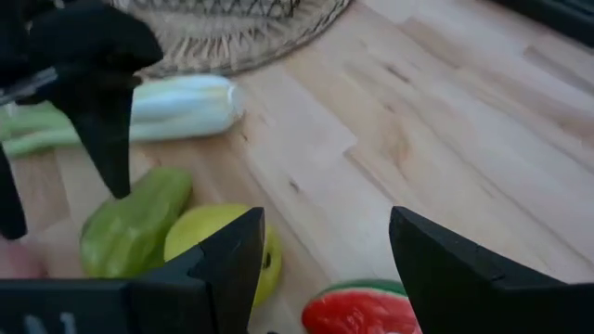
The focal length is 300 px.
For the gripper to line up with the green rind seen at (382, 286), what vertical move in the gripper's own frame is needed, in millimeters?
Down by 77 millimetres
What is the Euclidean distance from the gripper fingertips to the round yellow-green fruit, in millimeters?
112 millimetres
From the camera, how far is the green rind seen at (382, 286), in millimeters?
184 millimetres
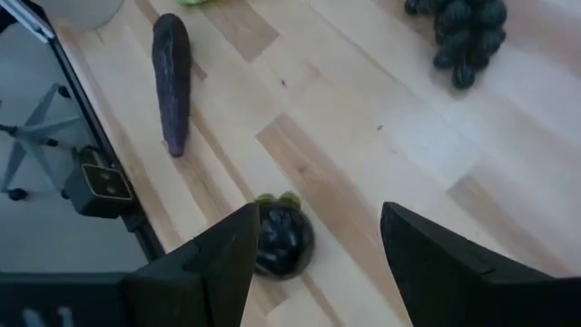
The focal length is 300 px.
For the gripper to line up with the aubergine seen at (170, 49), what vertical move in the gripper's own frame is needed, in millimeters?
Up by 60 millimetres
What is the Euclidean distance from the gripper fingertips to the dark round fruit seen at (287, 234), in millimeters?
110 millimetres
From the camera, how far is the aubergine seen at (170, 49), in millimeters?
315 millimetres
